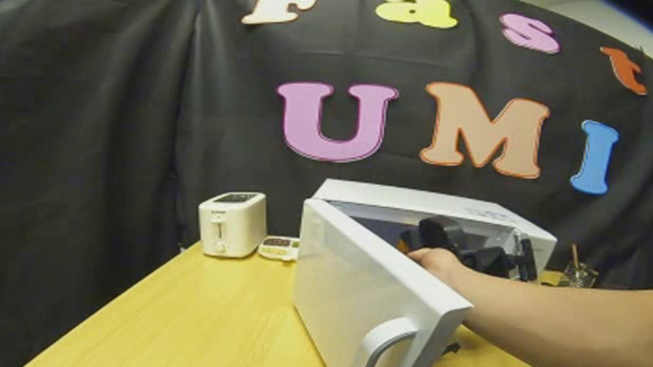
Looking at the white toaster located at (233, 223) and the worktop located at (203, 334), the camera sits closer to the worktop.
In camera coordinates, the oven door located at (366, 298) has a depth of 292 mm.
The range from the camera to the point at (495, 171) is 857 mm.
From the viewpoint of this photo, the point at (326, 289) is 400 mm away.
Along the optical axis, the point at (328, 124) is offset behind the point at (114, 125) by 191 mm.
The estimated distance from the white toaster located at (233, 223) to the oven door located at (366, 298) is 493 mm.
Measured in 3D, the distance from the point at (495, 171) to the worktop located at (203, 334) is 841 mm.
